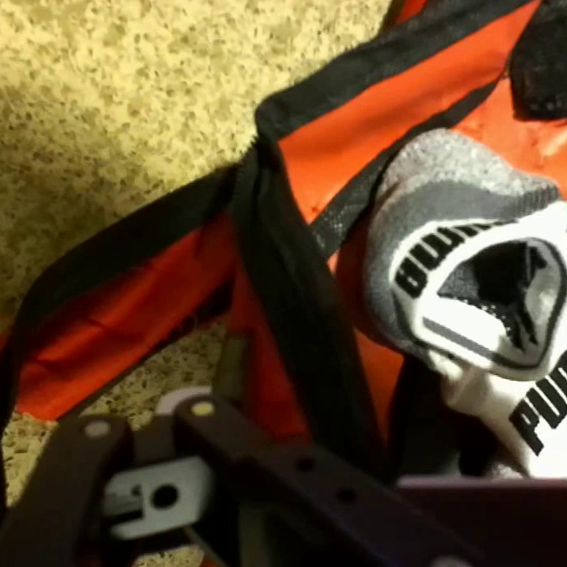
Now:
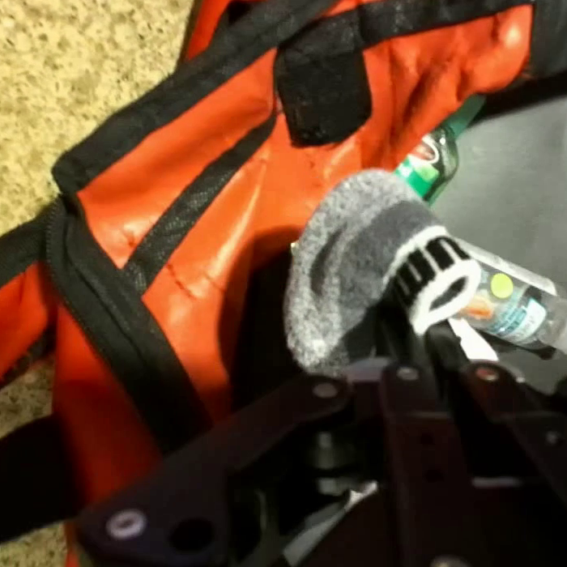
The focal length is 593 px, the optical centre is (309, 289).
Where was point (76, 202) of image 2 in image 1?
[277, 152]
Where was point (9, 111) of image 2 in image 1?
[204, 54]
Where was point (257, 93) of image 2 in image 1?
[502, 48]
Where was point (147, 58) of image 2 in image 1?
[352, 10]
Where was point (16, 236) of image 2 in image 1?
[201, 187]
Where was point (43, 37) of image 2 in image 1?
out of view
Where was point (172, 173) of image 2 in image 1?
[374, 133]
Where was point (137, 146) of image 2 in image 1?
[358, 94]
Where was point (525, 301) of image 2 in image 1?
out of view
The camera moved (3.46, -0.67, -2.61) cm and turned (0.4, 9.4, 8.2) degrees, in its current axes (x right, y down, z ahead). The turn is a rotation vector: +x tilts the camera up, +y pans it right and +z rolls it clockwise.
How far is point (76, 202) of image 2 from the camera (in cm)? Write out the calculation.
Match in image 1: (277, 152)
Lens distortion: small
Corrected for the turn = (277, 152) rotated by (-0.4, -9.4, -8.2) degrees = (158, 166)
Disparity in x = 158 - 76 = 82 px
Pixels from centre = 158 - 309 = -151 px
Depth = (focal length * move right - pixels from centre * move ahead) / disparity = (593 * 3.46 - (-151) * (-2.61)) / 82 = (2051.78 - 394.11) / 82 = 1657.67 / 82 = 20.2 cm
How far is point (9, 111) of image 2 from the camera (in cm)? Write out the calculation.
Match in image 1: (204, 54)
Lens distortion: small
Corrected for the turn = (204, 54) rotated by (-0.4, -9.4, -8.2) degrees = (66, 73)
Disparity in x = 66 - 9 = 57 px
Pixels from centre = 66 - 309 = -243 px
Depth = (focal length * move right - pixels from centre * move ahead) / disparity = (593 * 3.46 - (-243) * (-2.61)) / 57 = (2051.78 - 634.23) / 57 = 1417.55 / 57 = 24.9 cm
